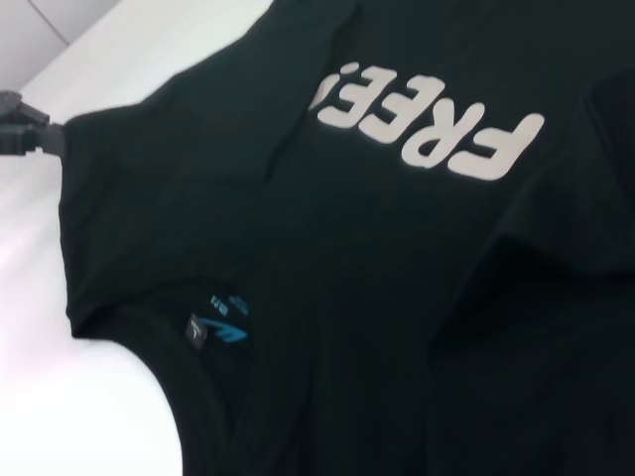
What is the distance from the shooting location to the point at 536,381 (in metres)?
0.237

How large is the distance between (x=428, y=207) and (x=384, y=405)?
11.0cm

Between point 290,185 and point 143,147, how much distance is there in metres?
0.158

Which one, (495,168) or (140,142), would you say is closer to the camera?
(495,168)

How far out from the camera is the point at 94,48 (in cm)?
68.5

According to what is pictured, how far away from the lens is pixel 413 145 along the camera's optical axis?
352 mm

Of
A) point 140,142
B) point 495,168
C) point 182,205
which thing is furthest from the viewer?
point 140,142

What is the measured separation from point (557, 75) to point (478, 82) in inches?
1.75

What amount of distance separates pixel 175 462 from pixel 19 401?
136mm

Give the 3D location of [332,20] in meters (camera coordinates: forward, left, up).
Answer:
(0.477, -0.007, 0.174)

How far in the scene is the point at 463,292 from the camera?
255mm

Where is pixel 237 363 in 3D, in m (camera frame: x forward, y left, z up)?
(0.308, 0.044, -0.063)

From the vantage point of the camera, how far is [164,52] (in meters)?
0.593

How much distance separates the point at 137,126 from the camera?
0.487 metres

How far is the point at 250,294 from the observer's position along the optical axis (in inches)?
13.18

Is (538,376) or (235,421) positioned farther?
(235,421)

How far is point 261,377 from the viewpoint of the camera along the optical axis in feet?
0.970

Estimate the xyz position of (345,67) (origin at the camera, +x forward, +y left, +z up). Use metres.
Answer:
(0.431, -0.016, 0.123)

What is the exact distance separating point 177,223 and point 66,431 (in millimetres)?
143

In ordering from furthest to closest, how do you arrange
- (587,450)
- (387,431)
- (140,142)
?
(140,142)
(387,431)
(587,450)

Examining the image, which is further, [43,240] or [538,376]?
[43,240]

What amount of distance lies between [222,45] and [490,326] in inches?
15.37

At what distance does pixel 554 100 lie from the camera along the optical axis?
32.2cm
